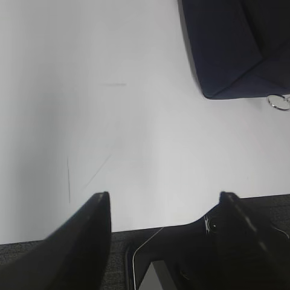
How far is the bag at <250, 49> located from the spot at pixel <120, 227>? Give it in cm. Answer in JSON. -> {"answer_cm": 24.2}
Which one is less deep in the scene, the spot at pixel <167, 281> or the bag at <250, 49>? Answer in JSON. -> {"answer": "bag at <250, 49>"}
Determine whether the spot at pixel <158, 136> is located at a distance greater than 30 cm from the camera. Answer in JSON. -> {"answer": true}
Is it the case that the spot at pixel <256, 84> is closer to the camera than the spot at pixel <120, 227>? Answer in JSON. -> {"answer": true}
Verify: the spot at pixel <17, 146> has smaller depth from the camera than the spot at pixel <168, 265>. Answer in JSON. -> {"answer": true}
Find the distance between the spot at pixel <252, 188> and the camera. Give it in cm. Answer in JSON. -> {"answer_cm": 37.6}
